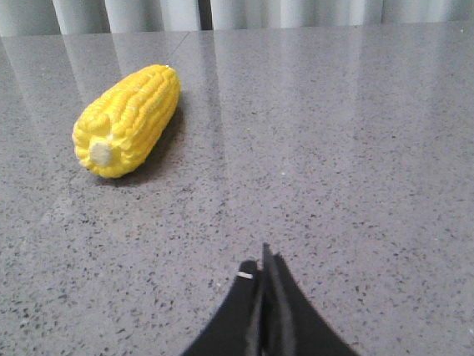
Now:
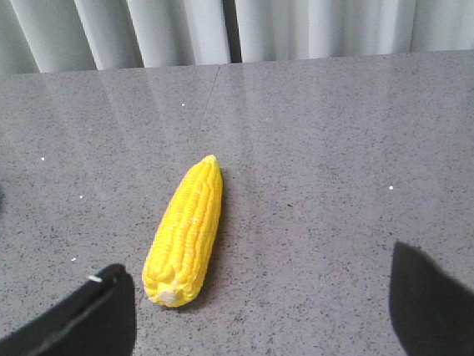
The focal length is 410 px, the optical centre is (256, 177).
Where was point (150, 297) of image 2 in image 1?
[81, 160]
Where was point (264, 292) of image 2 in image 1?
[219, 171]
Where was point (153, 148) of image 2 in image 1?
[109, 79]
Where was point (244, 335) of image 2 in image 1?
[191, 201]
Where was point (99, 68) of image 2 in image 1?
[64, 33]
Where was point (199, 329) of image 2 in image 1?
[138, 198]
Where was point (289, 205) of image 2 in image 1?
[254, 112]
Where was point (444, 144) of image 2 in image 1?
[417, 73]
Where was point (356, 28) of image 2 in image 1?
[328, 0]
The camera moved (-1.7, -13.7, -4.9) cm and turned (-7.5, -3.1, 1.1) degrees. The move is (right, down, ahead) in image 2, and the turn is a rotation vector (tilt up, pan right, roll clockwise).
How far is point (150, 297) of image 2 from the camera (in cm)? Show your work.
Match in image 1: (81, 160)
Lens distortion: small
With the camera's turn undone = (81, 160) rotated by (7.5, 3.1, -1.1) degrees = (104, 110)
Parallax in y = 110 - 297 = -187 px
Pixels from centre = 110 - 177 = -67 px
Depth = (focal length * move down - pixels from centre * move ahead) / parallax = (410 * (-13.7) - (-67) * (-4.9)) / (-187) = (-5617 - 328.3) / (-187) = -5945.3 / (-187) = 31.8 cm
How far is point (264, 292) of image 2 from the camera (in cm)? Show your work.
Match in image 1: (219, 171)
Lens distortion: small
With the camera's turn undone = (219, 171) rotated by (7.5, 3.1, -1.1) degrees = (240, 118)
Parallax in y = 118 - 292 = -174 px
Pixels from centre = 118 - 177 = -59 px
Depth = (focal length * move down - pixels from centre * move ahead) / parallax = (410 * (-13.7) - (-59) * (-4.9)) / (-174) = (-5617 - 289.1) / (-174) = -5906.1 / (-174) = 33.9 cm
